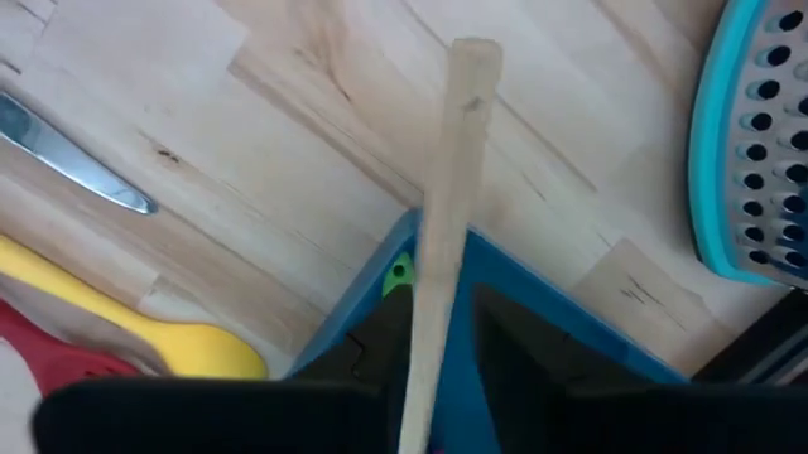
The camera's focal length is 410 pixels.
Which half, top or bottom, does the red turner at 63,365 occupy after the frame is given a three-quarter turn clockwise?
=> bottom
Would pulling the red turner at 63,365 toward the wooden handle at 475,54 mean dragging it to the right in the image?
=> yes
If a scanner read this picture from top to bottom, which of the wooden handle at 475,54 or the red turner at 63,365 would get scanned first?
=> the wooden handle
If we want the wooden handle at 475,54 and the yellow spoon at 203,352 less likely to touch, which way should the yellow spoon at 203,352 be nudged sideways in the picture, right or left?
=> left
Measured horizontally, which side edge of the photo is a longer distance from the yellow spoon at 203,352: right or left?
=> right
